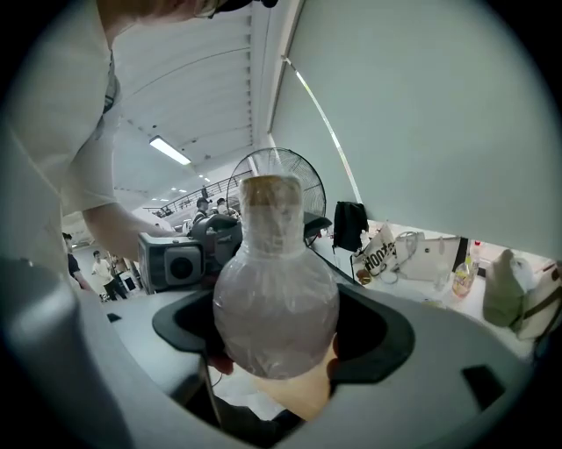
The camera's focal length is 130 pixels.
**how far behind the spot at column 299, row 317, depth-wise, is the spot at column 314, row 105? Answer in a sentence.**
Relative to the camera, the spot at column 314, row 105 is deeper than the spot at column 299, row 317 by 93.7 cm.

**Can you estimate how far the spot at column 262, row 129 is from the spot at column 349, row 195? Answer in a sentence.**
The actual distance between the spot at column 349, row 195 and the spot at column 262, row 129 is close to 240.8 cm.

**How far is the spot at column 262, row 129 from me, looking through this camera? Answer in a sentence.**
In camera coordinates, the spot at column 262, row 129 has a depth of 249.3 cm.

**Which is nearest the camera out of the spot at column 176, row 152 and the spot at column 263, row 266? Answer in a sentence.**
Measured from the camera, the closer of the spot at column 176, row 152 and the spot at column 263, row 266 is the spot at column 263, row 266.

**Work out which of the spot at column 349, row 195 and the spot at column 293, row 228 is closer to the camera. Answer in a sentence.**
In this photo, of the spot at column 349, row 195 and the spot at column 293, row 228, the one closer to the camera is the spot at column 293, row 228.

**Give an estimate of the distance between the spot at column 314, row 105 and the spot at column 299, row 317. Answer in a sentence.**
The 3D distance between the spot at column 314, row 105 and the spot at column 299, row 317 comes to 153.2 cm.

